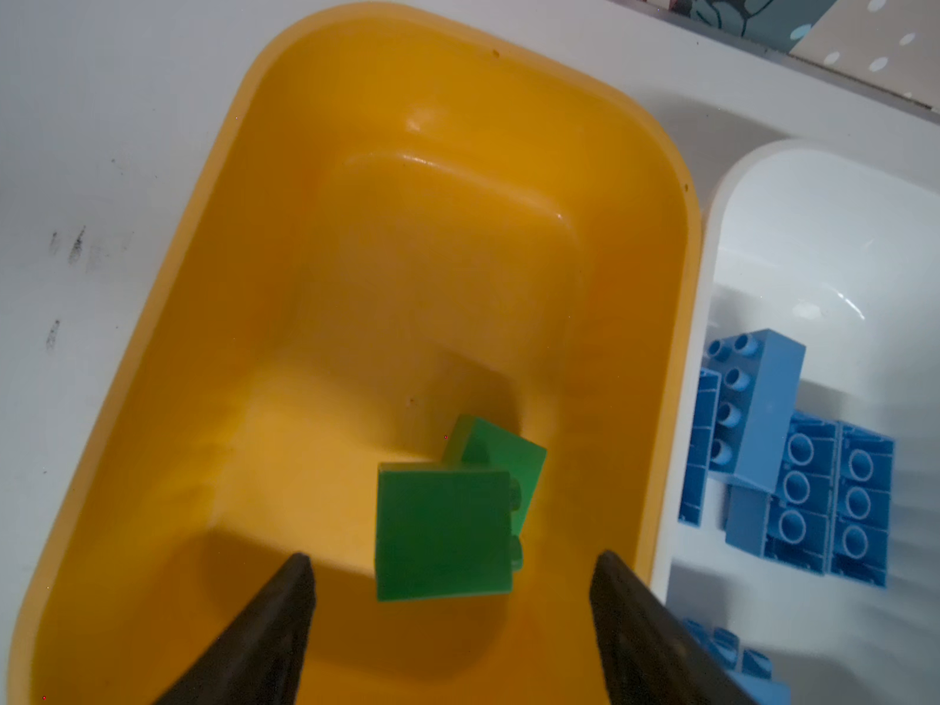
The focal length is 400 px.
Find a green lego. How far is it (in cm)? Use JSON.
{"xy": [446, 547], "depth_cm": 12.3}
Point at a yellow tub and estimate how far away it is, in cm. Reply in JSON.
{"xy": [435, 253], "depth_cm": 19.2}
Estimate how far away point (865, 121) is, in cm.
24.7
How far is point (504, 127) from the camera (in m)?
0.169
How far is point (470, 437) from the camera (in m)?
0.151
